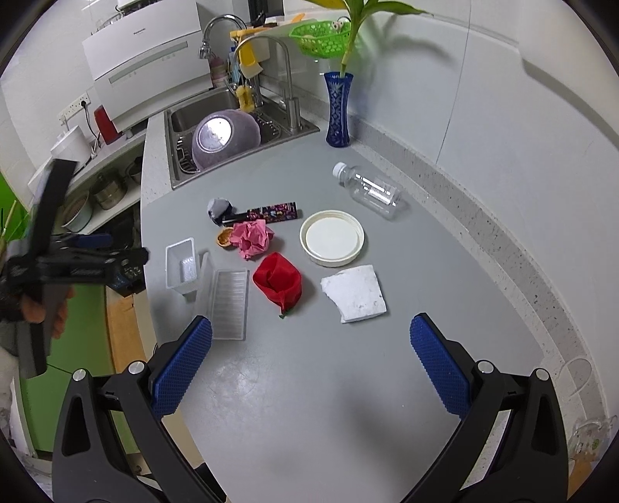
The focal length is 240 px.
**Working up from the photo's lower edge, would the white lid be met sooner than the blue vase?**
yes

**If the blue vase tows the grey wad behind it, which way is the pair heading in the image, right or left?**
right

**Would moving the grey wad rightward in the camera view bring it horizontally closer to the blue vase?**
yes

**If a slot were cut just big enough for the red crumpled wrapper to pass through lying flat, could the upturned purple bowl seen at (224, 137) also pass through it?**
no

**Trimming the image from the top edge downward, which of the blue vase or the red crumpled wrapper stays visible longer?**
the red crumpled wrapper

